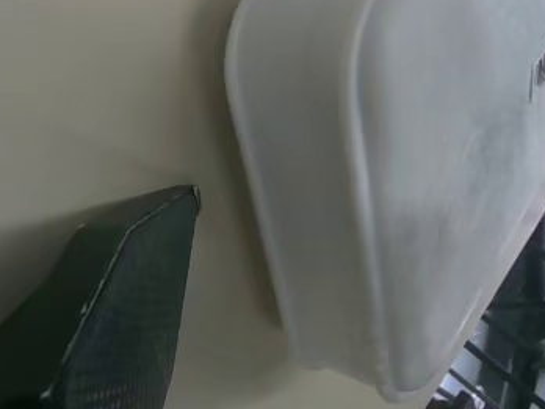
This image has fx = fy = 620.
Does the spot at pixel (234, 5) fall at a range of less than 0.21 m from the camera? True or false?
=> true
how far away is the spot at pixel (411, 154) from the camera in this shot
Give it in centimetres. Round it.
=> approximately 9 cm
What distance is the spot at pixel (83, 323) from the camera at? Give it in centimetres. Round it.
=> approximately 6 cm
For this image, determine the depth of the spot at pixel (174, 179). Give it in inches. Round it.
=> approximately 4 in
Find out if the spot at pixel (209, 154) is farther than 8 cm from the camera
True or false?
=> true
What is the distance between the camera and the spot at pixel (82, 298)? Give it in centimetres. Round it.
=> approximately 7 cm
